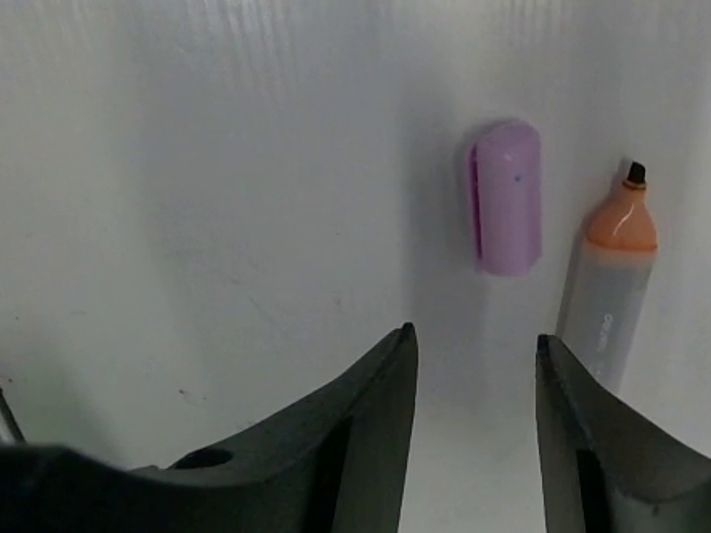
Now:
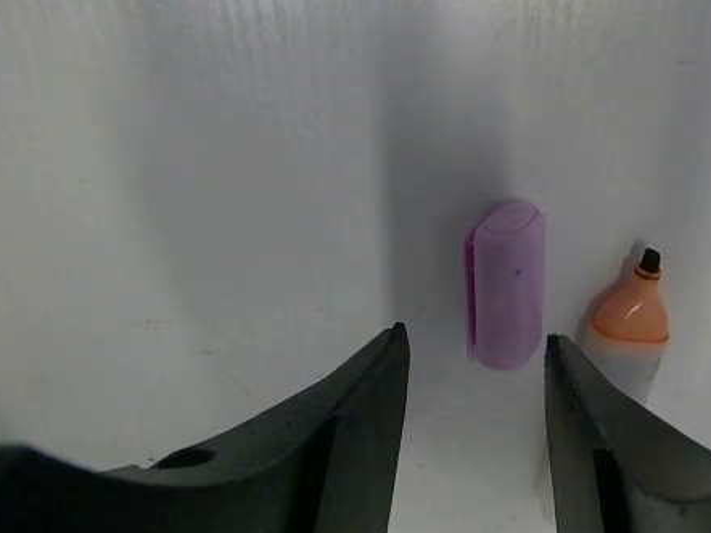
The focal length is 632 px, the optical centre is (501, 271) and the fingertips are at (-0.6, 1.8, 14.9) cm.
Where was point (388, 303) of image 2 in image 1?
[403, 223]
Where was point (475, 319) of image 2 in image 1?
[480, 229]
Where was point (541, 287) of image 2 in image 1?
[538, 199]
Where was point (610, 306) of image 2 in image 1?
[601, 220]
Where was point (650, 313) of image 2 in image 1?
[639, 222]
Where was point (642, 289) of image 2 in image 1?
[630, 199]
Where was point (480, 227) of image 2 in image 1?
[481, 140]
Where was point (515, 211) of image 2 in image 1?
[512, 128]
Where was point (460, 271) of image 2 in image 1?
[466, 187]
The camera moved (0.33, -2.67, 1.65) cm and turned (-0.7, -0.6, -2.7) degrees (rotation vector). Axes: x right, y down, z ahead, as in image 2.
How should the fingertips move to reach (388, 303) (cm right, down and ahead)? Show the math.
Match in image 1: (403, 223)
Lens distortion: small
Without the rotation = (403, 223) rotated by (0.7, 0.6, 2.7) degrees = (412, 211)
Disparity in y = 211 - 303 = -92 px
Pixels from centre = 211 - 271 = -60 px
Depth = (focal length · move down - pixels from centre · move ahead) / disparity = (632 · (-2.67) - (-60) · 1.65) / (-92) = (-1687.44 - (-99)) / (-92) = -1588.44 / (-92) = 17.3 cm
Right of the camera = (x - centre x) · depth / focal length = (388 - 501) · 17.3 / 632 = -3.1 cm
Down from the camera = (y - centre y) · depth / focal length = (303 - 271) · 17.3 / 632 = 0.9 cm
From the fingertips = (right, down, depth) - fingertips = (-3.1, 0.9, 17.3) - (-0.6, 1.8, 14.9) = (-2.5, -0.9, 2.4) cm
Would the fingertips close on that exact spot? no
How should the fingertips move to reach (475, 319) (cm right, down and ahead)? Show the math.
Match in image 1: (480, 229)
Lens distortion: small
Without the rotation = (480, 229) rotated by (0.7, 0.6, 2.7) degrees = (489, 220)
Disparity in y = 220 - 319 = -99 px
Pixels from centre = 220 - 271 = -51 px
Depth = (focal length · move down - pixels from centre · move ahead) / disparity = (632 · (-2.67) - (-51) · 1.65) / (-99) = (-1687.44 - (-84.15)) / (-99) = -1603.29 / (-99) = 16.2 cm
Right of the camera = (x - centre x) · depth / focal length = (475 - 501) · 16.2 / 632 = -0.7 cm
Down from the camera = (y - centre y) · depth / focal length = (319 - 271) · 16.2 / 632 = 1.2 cm
From the fingertips = (right, down, depth) - fingertips = (-0.7, 1.2, 16.2) - (-0.6, 1.8, 14.9) = (-0.1, -0.6, 1.3) cm
Would the fingertips close on that exact spot? maybe
